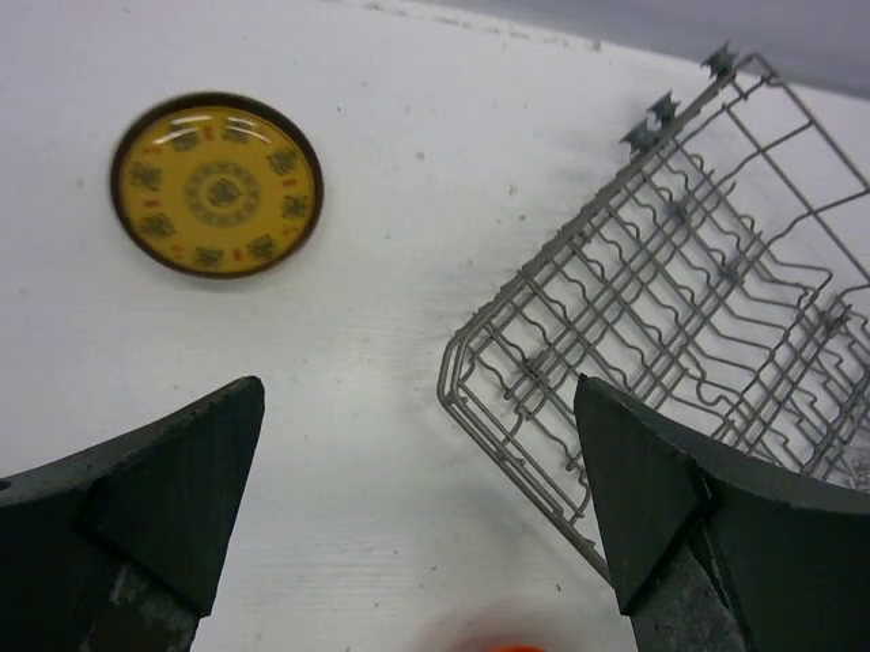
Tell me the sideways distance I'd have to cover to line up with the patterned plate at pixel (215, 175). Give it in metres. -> Left 0.166 m
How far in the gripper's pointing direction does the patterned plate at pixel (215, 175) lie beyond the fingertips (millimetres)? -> 280 mm
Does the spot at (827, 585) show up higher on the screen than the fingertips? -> No
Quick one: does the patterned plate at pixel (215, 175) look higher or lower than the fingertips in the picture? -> Higher
